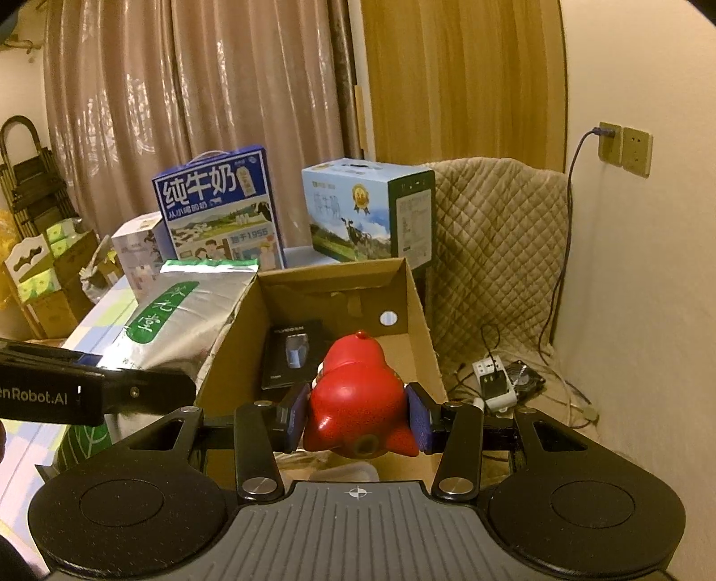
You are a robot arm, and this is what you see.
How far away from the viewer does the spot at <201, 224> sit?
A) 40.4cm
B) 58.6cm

B

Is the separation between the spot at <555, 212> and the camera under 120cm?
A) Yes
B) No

A

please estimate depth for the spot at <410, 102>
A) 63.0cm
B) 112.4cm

A

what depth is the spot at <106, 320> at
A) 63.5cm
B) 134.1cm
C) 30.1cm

A

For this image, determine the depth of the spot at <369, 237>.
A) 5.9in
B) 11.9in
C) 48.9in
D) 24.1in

D

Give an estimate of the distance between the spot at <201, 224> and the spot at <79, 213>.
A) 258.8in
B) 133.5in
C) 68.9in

C

